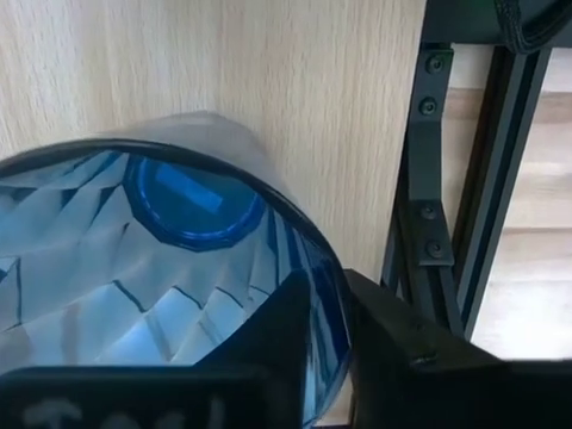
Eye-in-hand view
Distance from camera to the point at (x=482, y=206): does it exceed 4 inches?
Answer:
Yes.
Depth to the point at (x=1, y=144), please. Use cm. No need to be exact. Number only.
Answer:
17
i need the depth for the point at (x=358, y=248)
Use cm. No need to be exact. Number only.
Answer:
21
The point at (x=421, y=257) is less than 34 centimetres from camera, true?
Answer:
Yes.
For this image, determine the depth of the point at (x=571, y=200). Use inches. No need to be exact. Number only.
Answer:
10
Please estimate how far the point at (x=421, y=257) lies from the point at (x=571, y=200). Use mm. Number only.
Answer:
141
